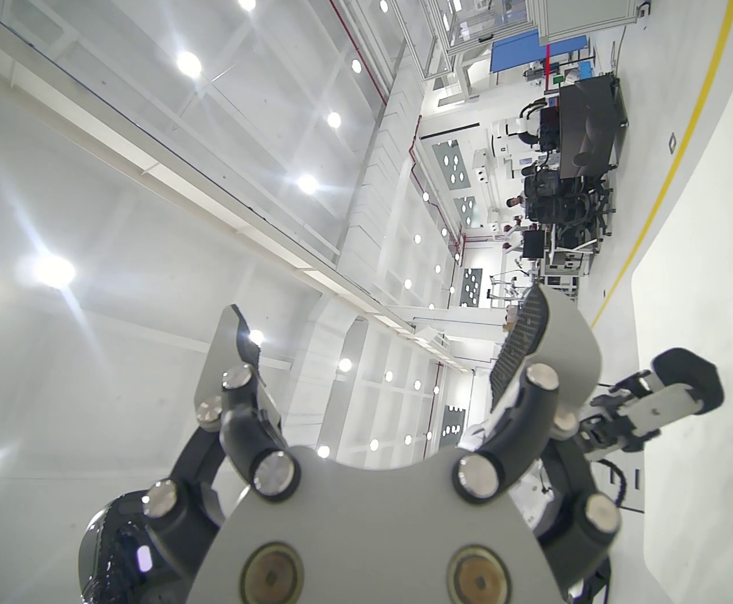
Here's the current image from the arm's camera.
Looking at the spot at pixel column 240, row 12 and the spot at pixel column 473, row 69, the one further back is the spot at pixel column 473, row 69.
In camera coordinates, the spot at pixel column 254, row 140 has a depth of 10.1 ft.
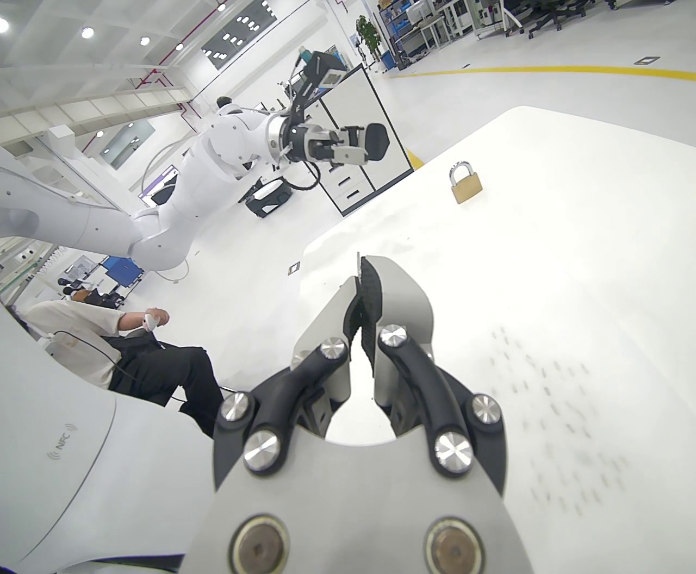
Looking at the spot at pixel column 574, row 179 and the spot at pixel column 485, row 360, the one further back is the spot at pixel column 574, row 179.
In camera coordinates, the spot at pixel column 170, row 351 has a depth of 3.7 ft.
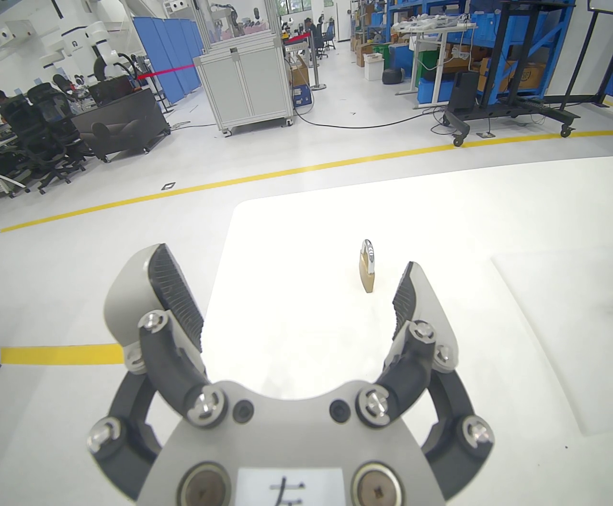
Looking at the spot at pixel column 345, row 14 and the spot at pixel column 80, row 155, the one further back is the spot at pixel column 345, row 14.
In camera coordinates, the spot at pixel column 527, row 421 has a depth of 0.6 ft.
